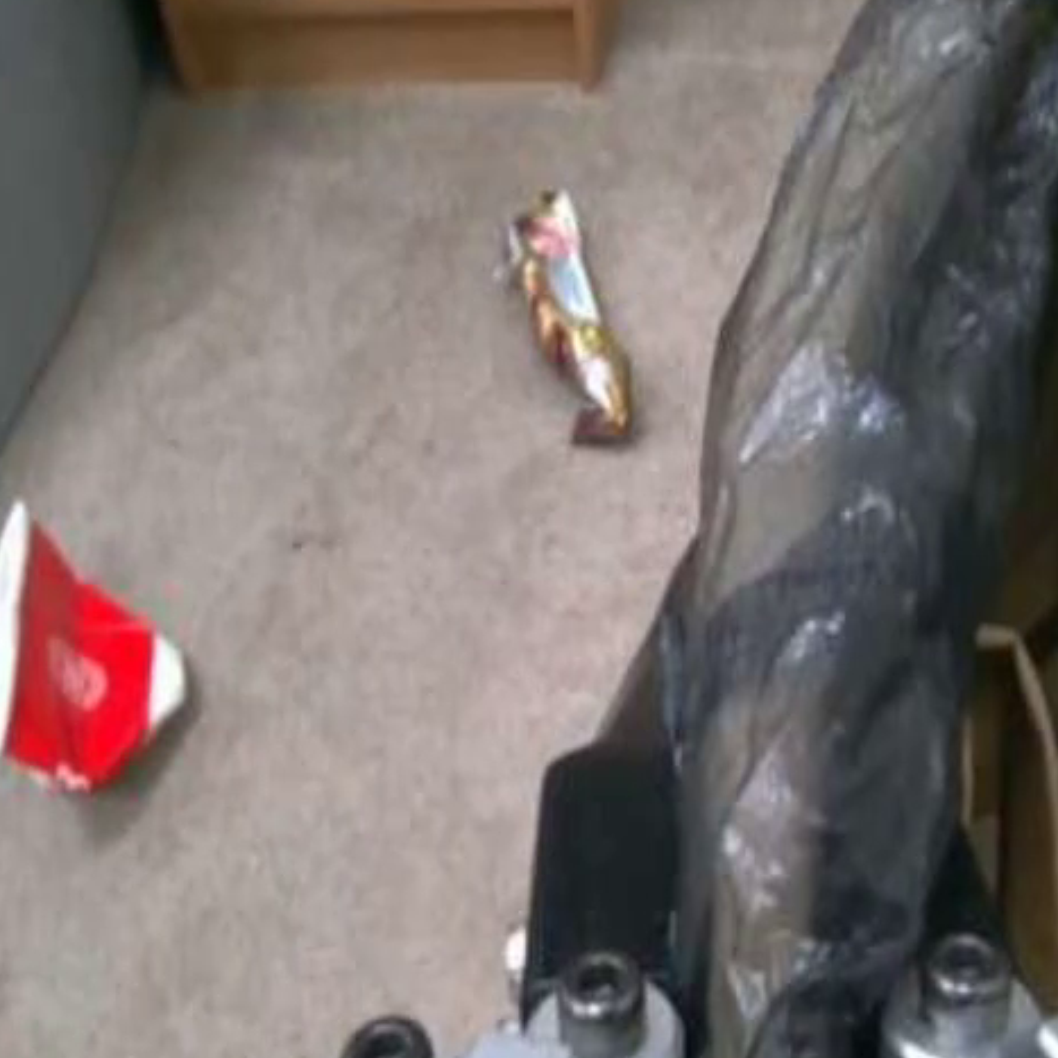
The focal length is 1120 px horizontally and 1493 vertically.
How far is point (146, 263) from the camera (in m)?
0.909
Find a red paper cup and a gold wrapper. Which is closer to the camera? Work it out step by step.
Red paper cup: at (80, 689), depth ≈ 64.1 cm
Gold wrapper: at (549, 263), depth ≈ 81.6 cm
Comparison: 64.1 < 81.6
Answer: red paper cup
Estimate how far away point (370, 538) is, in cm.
73.2
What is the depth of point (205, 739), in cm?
66.1
